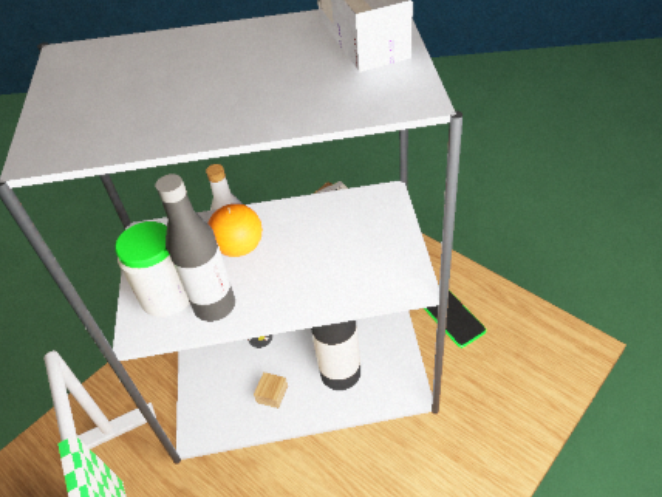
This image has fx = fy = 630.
The phone at 458,322 lies at roughly 121.8 cm from the camera.
The picture puts point 379,214 at a depth of 98.9 cm.
The depth at the box at 364,11 is 64.9 cm.
The distance of the box at 364,11 from the block at 271,390 is about 69.9 cm.
In the real scene, the phone at 458,322 and the jar at 150,270 are separated by 63.1 cm, point to point.
Of the jar at 150,270 and the block at 271,390, the lower depth value goes to the jar.
